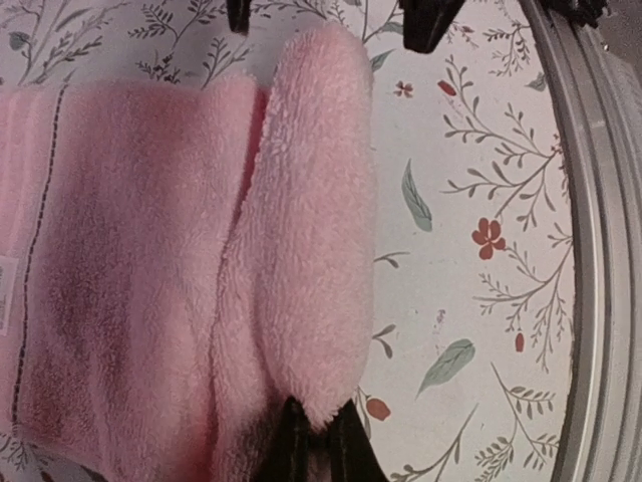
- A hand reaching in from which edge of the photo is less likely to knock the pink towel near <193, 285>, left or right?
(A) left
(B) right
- (B)
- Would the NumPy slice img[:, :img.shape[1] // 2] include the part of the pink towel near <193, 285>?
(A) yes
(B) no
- (A)
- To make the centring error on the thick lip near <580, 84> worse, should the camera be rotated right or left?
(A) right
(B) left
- (B)
